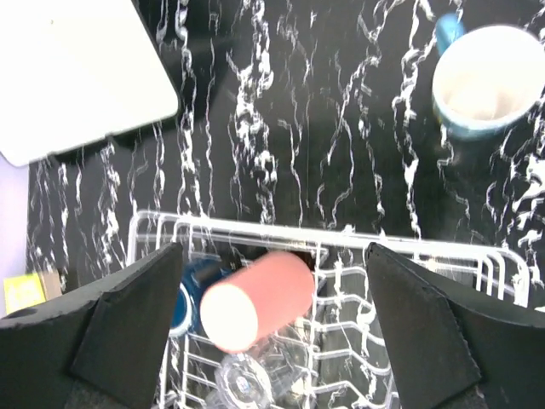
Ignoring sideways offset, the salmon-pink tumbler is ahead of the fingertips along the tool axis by 5.0 cm.
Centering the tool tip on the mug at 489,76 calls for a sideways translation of 19.8 cm to the right.
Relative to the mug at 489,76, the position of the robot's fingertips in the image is lower.
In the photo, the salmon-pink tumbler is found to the left of the gripper.
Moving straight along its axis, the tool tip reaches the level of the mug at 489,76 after 20.5 cm.
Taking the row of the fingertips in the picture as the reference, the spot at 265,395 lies below it.
